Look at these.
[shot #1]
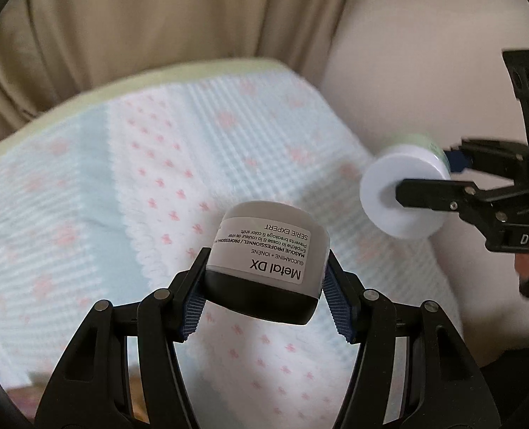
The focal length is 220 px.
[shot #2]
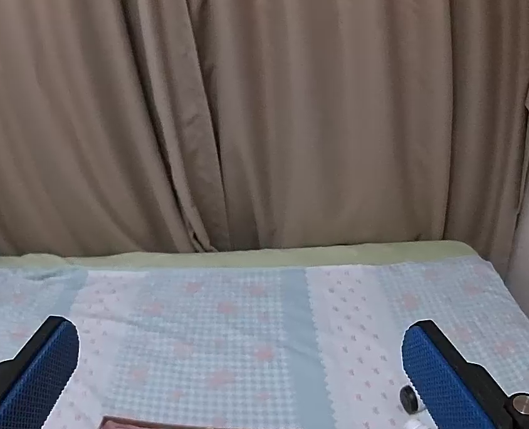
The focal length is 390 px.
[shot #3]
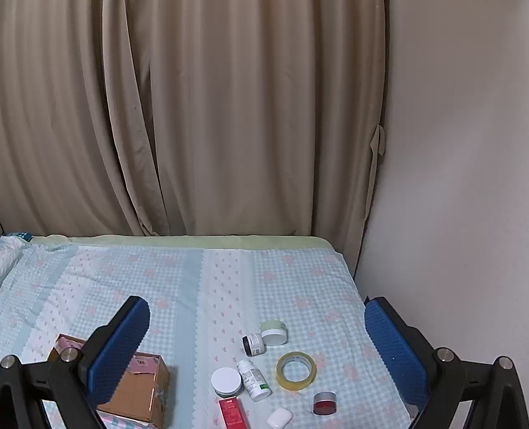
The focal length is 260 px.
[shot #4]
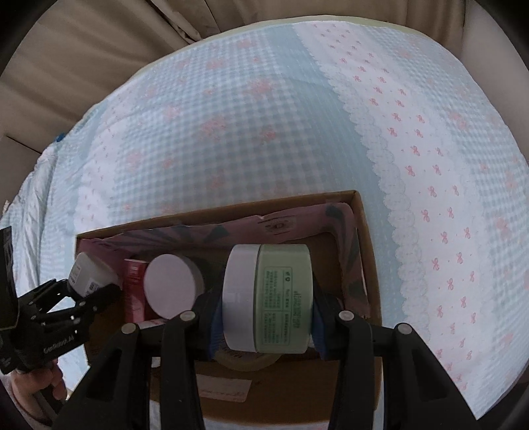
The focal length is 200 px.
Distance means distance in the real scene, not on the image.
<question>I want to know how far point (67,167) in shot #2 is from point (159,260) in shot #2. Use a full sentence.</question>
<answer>Point (159,260) in shot #2 lies at a distance from point (67,167) in shot #2 of about 37.1 centimeters.</answer>
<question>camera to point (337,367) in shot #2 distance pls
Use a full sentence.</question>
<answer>The picture puts point (337,367) in shot #2 at a depth of 69.7 centimeters.</answer>
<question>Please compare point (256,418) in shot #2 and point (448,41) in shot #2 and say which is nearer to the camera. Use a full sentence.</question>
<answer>Between point (256,418) in shot #2 and point (448,41) in shot #2, the lens is nearest to point (256,418) in shot #2.</answer>
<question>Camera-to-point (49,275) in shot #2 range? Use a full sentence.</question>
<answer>Judging by eye, point (49,275) in shot #2 is 101.5 centimeters from the camera.</answer>
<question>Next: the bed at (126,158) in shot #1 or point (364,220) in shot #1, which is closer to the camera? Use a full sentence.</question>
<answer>Measured from the camera, the closer of the bed at (126,158) in shot #1 and point (364,220) in shot #1 is the bed at (126,158) in shot #1.</answer>
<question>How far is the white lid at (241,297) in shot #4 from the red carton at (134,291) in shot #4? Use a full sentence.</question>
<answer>Measured point to point, the white lid at (241,297) in shot #4 and the red carton at (134,291) in shot #4 are 17.5 centimeters apart.</answer>
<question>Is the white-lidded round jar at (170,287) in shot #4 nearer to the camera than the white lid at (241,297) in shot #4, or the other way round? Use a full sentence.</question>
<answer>Of the white-lidded round jar at (170,287) in shot #4 and the white lid at (241,297) in shot #4, the one nearer the lens is the white lid.</answer>
